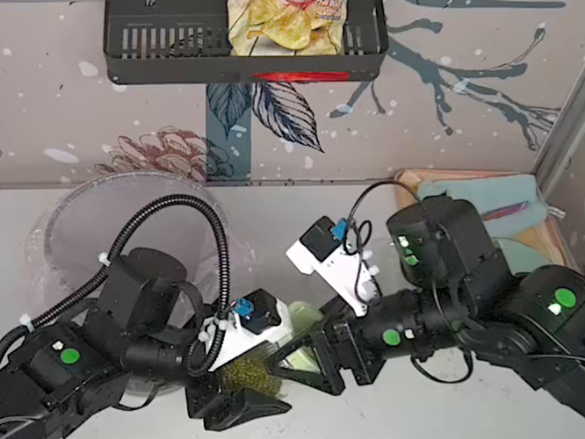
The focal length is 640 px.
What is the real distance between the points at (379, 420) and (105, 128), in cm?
69.5
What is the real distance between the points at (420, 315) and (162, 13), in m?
0.616
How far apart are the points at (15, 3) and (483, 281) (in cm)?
84.0
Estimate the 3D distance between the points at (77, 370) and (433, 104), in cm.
90.8
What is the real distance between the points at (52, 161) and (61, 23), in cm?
30.2
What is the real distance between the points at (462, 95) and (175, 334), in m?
0.807
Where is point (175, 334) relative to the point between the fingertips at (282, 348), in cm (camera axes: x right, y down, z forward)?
-10.8, -1.9, -3.6
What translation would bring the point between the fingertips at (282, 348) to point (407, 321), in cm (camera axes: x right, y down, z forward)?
9.5, -4.0, -10.2
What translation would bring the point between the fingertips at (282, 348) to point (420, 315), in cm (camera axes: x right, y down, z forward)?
10.8, -4.5, -9.9
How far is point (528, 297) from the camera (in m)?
0.472
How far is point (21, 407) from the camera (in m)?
0.496
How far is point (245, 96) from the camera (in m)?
1.160
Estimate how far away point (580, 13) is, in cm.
101.7
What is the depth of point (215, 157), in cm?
125.3
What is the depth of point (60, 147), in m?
1.225
